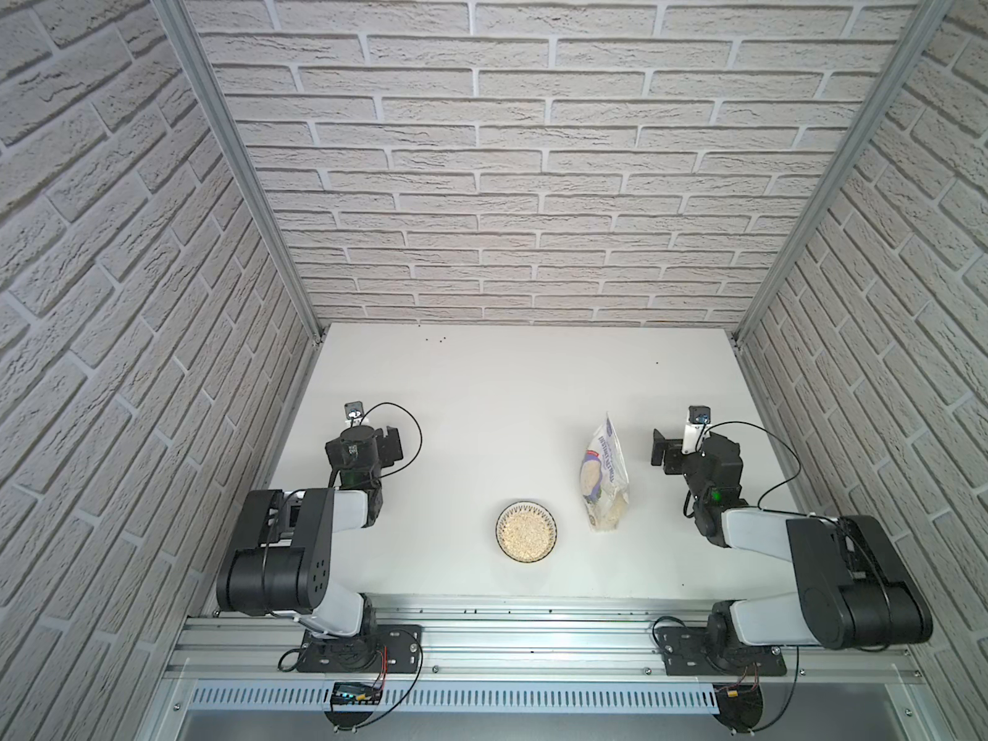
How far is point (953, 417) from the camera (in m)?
0.67
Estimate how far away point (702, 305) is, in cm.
119.2
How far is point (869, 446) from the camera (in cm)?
82.7
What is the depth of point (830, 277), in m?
0.94
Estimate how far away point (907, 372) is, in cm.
74.4
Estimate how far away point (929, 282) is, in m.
0.71
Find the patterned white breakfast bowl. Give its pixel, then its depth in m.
(526, 531), 0.830 m
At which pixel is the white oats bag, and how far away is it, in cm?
(604, 476), 81.2 cm
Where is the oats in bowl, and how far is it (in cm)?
(526, 533), 82.8 cm
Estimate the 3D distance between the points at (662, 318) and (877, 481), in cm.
59.7
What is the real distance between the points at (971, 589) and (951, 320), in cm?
39.3
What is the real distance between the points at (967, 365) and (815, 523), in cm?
41.0
